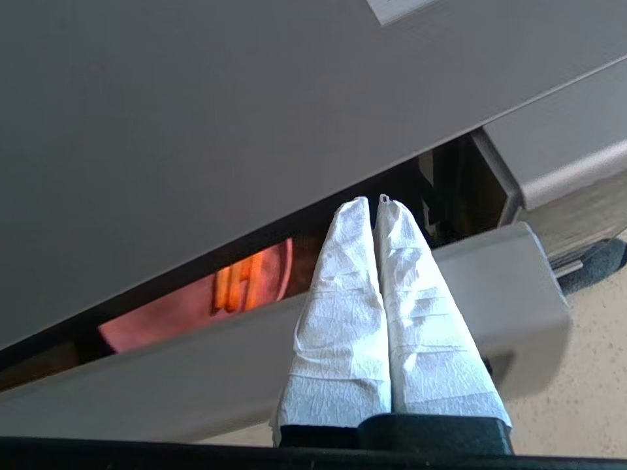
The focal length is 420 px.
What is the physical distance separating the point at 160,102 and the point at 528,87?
129 millimetres

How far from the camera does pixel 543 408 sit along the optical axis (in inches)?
13.43

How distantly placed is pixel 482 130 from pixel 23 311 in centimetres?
16.4

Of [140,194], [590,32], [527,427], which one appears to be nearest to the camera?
[590,32]

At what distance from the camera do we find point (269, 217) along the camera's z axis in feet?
0.43

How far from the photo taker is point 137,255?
14.0 centimetres

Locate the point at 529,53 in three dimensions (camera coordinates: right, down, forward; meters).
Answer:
(0.065, -0.054, 0.121)

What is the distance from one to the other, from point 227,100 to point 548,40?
0.11m

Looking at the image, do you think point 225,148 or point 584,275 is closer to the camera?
point 225,148

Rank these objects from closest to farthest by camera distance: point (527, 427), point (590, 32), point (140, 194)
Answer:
point (590, 32)
point (140, 194)
point (527, 427)

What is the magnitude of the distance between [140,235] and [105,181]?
0.093 ft

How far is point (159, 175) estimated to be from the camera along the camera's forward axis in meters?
0.15

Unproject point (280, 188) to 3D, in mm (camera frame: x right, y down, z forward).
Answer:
(-10, -15, 133)

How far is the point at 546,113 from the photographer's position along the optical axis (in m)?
0.12

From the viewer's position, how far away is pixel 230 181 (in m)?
0.14

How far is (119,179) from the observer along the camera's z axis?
5.94 inches

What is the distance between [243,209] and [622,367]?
1.197 ft

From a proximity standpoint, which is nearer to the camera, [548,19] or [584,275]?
[548,19]

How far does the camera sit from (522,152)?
115 mm

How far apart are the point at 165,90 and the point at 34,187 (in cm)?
6.3

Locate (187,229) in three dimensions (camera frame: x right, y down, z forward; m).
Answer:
(-0.041, -0.002, 0.138)

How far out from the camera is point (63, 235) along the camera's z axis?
15.2 centimetres

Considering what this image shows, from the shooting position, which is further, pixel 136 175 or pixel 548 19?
pixel 136 175
